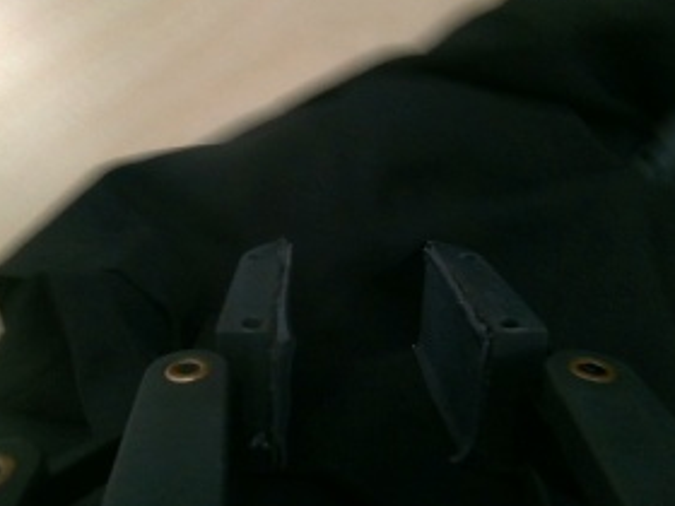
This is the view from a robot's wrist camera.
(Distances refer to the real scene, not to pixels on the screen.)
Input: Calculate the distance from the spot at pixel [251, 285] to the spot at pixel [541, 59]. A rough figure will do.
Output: 5 inches
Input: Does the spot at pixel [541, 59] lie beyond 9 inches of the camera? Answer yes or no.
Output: No
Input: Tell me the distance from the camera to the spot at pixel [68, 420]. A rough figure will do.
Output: 4 inches
